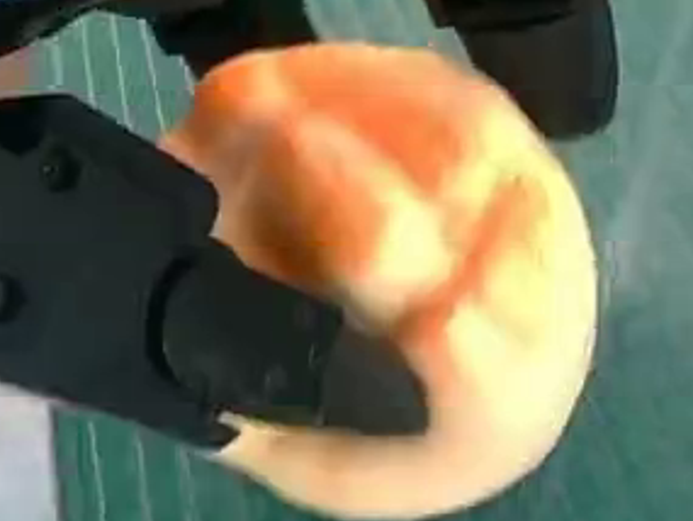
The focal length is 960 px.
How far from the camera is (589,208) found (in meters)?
0.194

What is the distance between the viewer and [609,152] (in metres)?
0.198

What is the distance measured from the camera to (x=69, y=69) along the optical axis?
0.920 ft

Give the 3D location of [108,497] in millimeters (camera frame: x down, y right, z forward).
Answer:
(47, -48, 203)

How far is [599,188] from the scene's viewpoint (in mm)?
195

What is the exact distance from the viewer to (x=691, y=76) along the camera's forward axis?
199mm

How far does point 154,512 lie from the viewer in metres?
0.197

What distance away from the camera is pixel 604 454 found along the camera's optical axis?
168 mm

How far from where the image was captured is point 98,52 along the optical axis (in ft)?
0.917

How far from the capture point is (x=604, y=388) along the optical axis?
0.571ft
